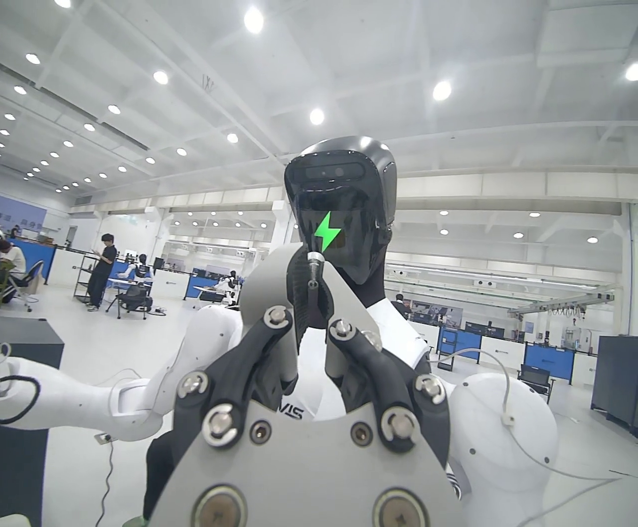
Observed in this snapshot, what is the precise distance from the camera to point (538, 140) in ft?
12.87

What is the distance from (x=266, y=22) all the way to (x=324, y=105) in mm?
1459

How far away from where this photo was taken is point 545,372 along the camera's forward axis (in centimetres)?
417.6

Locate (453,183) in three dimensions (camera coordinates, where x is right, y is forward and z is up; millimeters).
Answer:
(3124, 5113, 1810)

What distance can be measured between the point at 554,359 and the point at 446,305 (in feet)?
8.87

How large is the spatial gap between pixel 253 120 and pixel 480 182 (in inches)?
191.95

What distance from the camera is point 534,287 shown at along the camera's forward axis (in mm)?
6282

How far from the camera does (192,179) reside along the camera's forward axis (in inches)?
278.21

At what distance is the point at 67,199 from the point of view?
6.93 metres

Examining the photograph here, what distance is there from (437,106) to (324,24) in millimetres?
2144

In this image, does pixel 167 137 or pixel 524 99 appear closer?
pixel 524 99

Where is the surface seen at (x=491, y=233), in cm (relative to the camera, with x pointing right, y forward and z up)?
(490.5, 630.2, 88.1)

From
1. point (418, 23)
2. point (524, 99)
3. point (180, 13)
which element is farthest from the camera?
point (524, 99)

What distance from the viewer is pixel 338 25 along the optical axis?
9.714 ft

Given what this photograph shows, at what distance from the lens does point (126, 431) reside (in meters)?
0.47

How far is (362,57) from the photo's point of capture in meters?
3.31

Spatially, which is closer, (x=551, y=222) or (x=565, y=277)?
(x=551, y=222)
